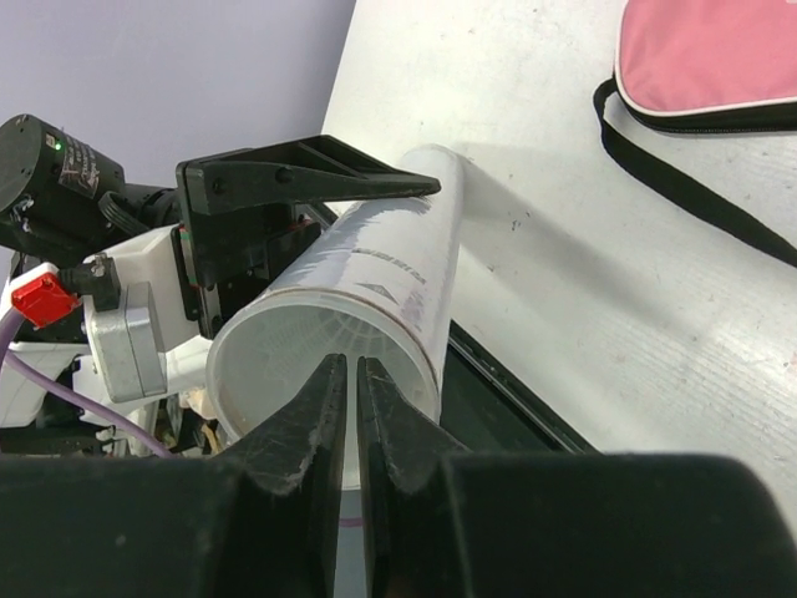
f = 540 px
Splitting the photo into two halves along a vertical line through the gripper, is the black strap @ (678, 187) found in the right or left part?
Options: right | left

right

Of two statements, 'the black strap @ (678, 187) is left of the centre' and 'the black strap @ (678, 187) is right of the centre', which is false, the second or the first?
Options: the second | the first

the first

